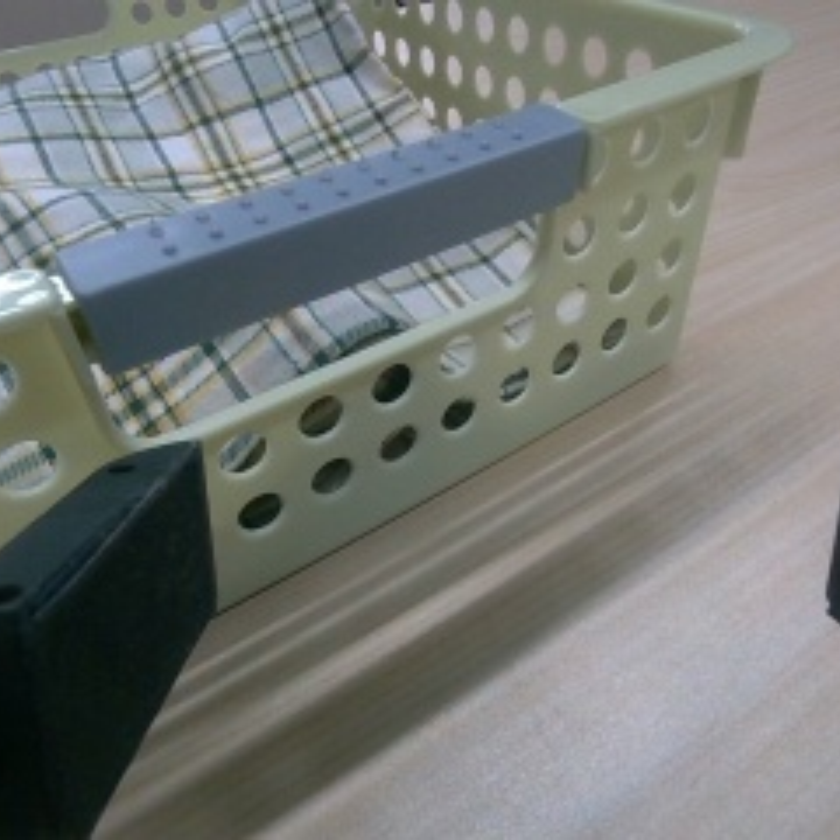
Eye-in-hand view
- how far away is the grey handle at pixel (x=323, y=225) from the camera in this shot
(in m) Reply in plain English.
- Relative to the camera, the grey handle at pixel (x=323, y=225) sits at a depth of 0.099 meters.
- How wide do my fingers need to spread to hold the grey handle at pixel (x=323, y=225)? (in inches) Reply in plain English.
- The width of the grey handle at pixel (x=323, y=225) is 0.6 inches.
